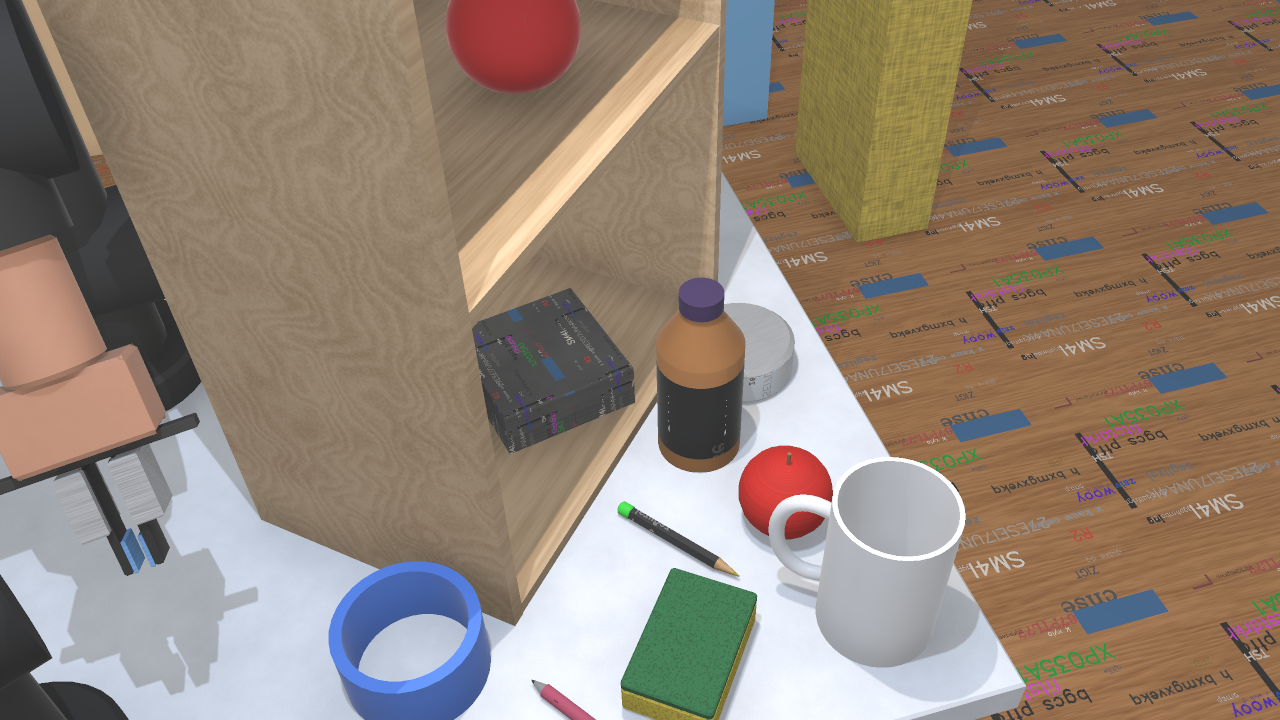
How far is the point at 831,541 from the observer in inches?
25.32

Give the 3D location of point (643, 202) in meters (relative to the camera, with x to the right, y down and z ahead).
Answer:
(0.003, -0.125, 0.872)

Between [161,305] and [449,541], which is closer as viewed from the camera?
[449,541]

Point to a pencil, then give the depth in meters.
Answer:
(674, 538), 0.746 meters

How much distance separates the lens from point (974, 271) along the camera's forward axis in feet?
6.460

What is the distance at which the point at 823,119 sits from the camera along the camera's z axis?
2.063 meters

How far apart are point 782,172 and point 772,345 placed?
56.00 inches

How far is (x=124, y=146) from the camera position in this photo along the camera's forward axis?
1.811 feet

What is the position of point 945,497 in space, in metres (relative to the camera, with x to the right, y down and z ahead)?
(0.180, 0.081, 0.648)

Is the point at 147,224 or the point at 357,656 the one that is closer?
the point at 147,224

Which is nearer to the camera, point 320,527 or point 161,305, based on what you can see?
point 320,527

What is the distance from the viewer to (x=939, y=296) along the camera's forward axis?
6.309 ft

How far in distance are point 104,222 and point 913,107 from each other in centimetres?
140.7

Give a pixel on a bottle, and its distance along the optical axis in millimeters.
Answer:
(700,380), 732 millimeters

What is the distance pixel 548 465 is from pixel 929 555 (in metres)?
0.296

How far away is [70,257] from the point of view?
76.2cm

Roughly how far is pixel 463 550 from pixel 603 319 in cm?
28.7

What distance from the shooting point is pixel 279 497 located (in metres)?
0.741

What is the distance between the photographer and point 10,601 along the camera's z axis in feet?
1.705
